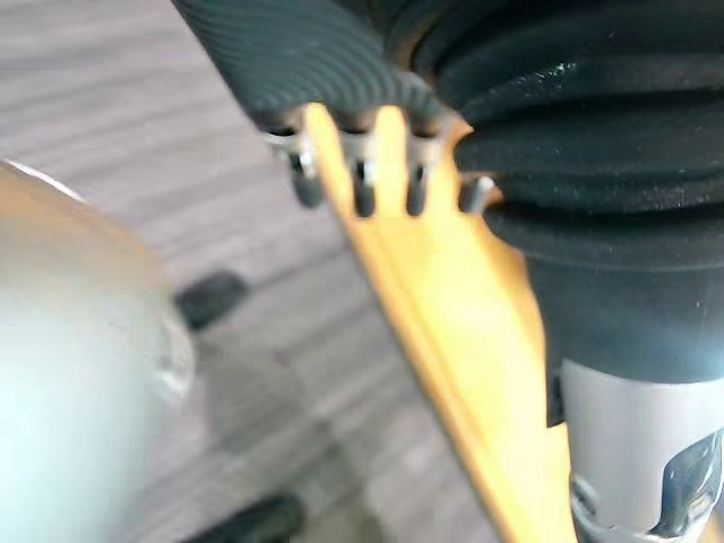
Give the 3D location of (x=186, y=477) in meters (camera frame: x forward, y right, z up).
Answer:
(0.476, -0.259, -0.275)

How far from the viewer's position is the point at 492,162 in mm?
62

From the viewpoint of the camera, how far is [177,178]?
0.528 meters

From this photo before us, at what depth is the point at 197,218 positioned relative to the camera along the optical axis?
529mm

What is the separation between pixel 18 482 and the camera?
3.34 inches

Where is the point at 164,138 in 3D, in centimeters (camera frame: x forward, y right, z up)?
(53.2, -32.3, 22.1)

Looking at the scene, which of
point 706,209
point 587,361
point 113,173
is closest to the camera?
point 706,209

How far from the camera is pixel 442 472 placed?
601mm

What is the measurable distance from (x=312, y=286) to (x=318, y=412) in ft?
0.664

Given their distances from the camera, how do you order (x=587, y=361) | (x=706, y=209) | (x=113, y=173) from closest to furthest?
1. (x=706, y=209)
2. (x=587, y=361)
3. (x=113, y=173)

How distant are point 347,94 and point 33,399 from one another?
4.70 inches

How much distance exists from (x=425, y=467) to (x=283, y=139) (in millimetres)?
612

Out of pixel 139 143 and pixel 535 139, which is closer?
pixel 535 139

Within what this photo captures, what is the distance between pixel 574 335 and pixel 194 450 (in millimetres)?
557

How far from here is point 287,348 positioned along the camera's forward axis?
544 mm

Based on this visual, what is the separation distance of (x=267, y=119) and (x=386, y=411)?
0.548 meters

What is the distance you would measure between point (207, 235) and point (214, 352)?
17.9cm

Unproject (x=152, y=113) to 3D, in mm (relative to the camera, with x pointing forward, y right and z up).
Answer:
(532, -342, 260)

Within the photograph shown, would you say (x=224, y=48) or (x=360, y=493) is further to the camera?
(x=360, y=493)

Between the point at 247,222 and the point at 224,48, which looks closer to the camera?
the point at 224,48

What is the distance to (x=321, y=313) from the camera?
1.868ft

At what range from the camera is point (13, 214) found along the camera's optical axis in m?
0.110

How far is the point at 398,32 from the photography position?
0.068 meters
